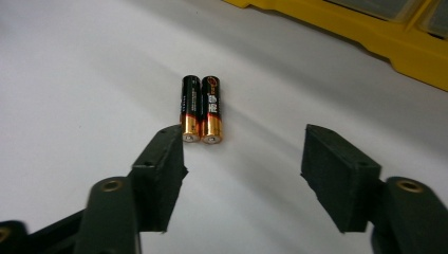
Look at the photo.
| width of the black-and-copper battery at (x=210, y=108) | 1.2 centimeters. |
